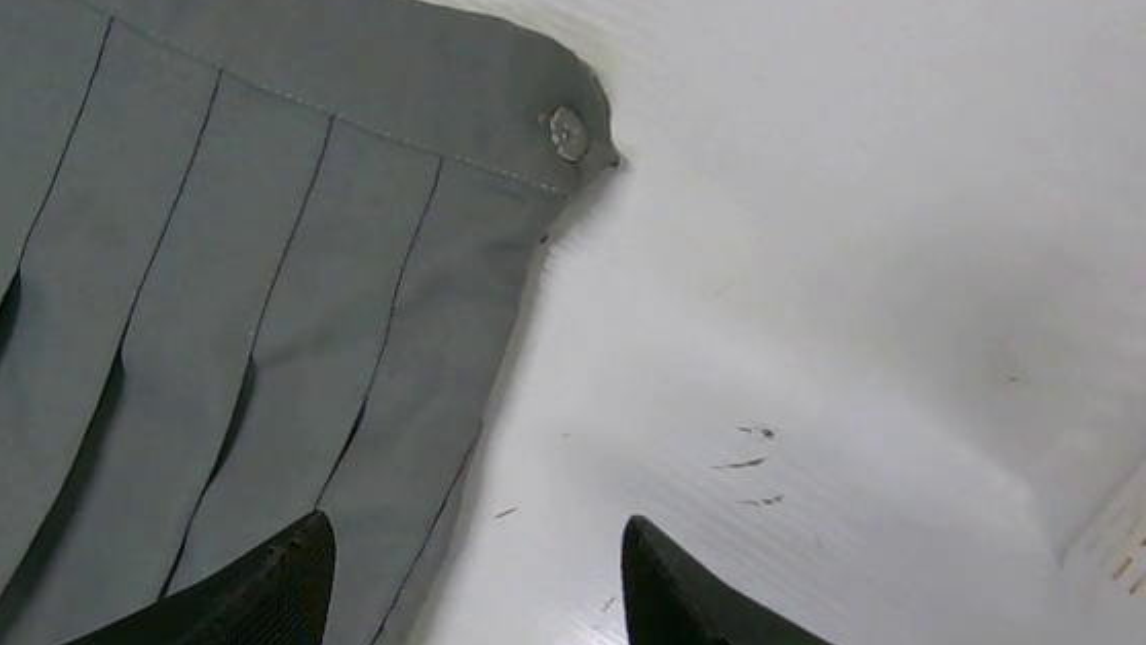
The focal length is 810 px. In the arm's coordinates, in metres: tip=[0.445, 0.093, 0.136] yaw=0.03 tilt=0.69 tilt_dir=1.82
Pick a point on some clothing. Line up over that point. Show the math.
Clothing: pixel (194, 212)
Spot straight below the gripper: (555, 415)
Gap right in the image ≈ -0.118 m
Gap up in the image ≈ 0.065 m
Image right, in the arm's axes = (cos(yaw), sin(yaw)) = (cos(0.03), sin(0.03)) = (1.000, 0.030)
Image up, in the arm's axes = (-sin(yaw), cos(yaw)) = (-0.030, 1.000)
Move = gap right × image right + gap up × image up = -0.118 × (1.000, 0.030) + 0.065 × (-0.030, 1.000) = (-0.120, 0.061) m
Target = tip + move = (0.445, 0.093) + (-0.120, 0.061) = (0.325, 0.154) m
Length of the move = √((-0.120)² + 0.061²) = 0.135 m
Lined up before the move (within 0.02 m)? 0.135 ≥ 0.02, so no
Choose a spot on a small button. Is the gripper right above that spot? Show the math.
Small button: pixel (567, 134)
Spot straight below the gripper: (555, 415)
Gap right in the image ≈ 0.004 m
Gap up in the image ≈ 0.085 m
Image right, in the arm's axes = (cos(yaw), sin(yaw)) = (cos(0.03), sin(0.03)) = (1.000, 0.030)
Image up, in the arm's axes = (-sin(yaw), cos(yaw)) = (-0.030, 1.000)
Move = gap right × image right + gap up × image up = 0.004 × (1.000, 0.030) + 0.085 × (-0.030, 1.000) = (0.001, 0.085) m
Target = tip + move = (0.445, 0.093) + (0.001, 0.085) = (0.446, 0.178) m
Length of the move = √(0.001² + 0.085²) = 0.085 m
Lined up (within 0.02 m)? 0.085 ≥ 0.02, so no
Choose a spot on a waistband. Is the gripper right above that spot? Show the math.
Waistband: pixel (473, 89)
Spot straight below the gripper: (555, 415)
Gap right in the image ≈ -0.025 m
Gap up in the image ≈ 0.099 m
Image right, in the arm's axes = (cos(yaw), sin(yaw)) = (cos(0.03), sin(0.03)) = (1.000, 0.030)
Image up, in the arm's axes = (-sin(yaw), cos(yaw)) = (-0.030, 1.000)
Move = gap right × image right + gap up × image up = -0.025 × (1.000, 0.030) + 0.099 × (-0.030, 1.000) = (-0.028, 0.098) m
Target = tip + move = (0.445, 0.093) + (-0.028, 0.098) = (0.417, 0.191) m
Length of the move = √((-0.028)² + 0.098²) = 0.102 m
Lined up (within 0.02 m)? 0.102 ≥ 0.02, so no
